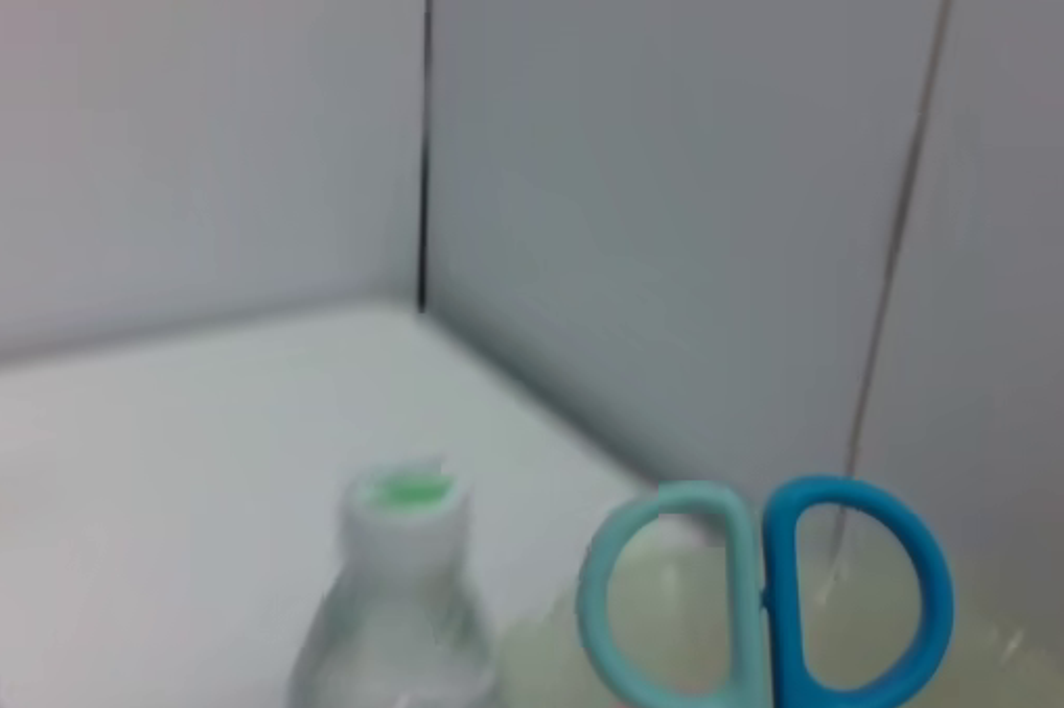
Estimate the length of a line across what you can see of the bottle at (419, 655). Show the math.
True span ≈ 4.9 cm
Opposite edges: (299, 655), (492, 655)
Apparent span = 492 - 299 = 193 px
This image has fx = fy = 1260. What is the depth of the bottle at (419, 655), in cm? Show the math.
Distance from the camera = focal length * true span / apparent span = 1260 * 4.9 / 193 = 32.0 cm
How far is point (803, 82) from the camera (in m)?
0.53
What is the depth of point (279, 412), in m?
0.69
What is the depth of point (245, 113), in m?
0.77
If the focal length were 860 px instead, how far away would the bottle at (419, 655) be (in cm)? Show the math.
Distance from the camera = focal length * true span / apparent span = 860 * 4.9 / 193 = 21.8 cm
